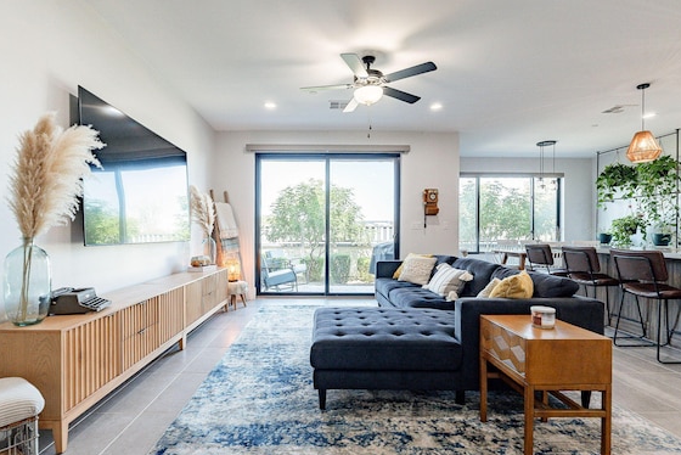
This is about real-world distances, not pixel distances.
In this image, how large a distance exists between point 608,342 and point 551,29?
2.47 m

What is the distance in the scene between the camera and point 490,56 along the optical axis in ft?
11.5

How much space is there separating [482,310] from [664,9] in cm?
252

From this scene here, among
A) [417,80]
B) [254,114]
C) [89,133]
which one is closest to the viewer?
[89,133]

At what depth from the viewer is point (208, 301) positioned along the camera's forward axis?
14.2 ft

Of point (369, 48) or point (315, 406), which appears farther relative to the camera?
point (369, 48)

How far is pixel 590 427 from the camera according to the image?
2.17m

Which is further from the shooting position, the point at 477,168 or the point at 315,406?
the point at 477,168

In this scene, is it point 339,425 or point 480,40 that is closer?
point 339,425

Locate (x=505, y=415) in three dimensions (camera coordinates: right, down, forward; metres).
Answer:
(0.99, 1.13, 2.28)

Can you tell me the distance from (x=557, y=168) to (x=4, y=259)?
9.06m

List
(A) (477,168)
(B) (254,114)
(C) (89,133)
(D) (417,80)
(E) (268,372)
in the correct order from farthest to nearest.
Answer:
(A) (477,168), (B) (254,114), (D) (417,80), (E) (268,372), (C) (89,133)

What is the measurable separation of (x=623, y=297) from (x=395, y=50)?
3573 millimetres

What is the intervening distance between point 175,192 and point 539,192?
7.36 m

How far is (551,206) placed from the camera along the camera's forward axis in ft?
27.1

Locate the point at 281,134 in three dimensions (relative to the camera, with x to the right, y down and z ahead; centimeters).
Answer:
(-95, -150, 615)

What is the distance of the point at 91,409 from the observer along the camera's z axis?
2381mm

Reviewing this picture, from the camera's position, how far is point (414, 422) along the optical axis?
2183 mm

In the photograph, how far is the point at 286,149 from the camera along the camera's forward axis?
20.2 ft

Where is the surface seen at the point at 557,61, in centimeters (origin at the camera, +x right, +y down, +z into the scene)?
(203, -155, 358)

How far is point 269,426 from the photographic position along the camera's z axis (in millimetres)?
2148

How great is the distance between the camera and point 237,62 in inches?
142

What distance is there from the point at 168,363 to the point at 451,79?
3.87 m
